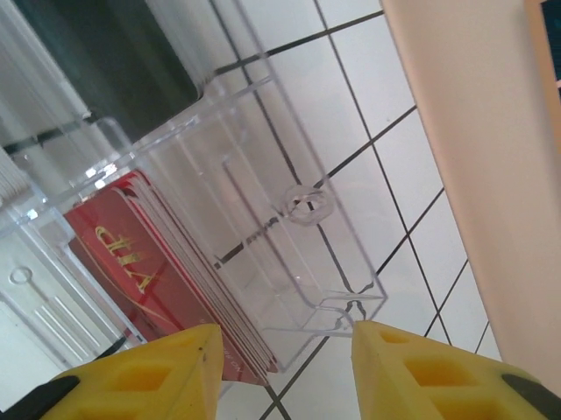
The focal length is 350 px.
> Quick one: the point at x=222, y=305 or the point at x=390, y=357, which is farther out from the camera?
point at x=222, y=305
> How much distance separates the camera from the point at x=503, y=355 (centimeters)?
47.6
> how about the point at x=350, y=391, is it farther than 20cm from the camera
Yes.
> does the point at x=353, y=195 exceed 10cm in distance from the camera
Yes.
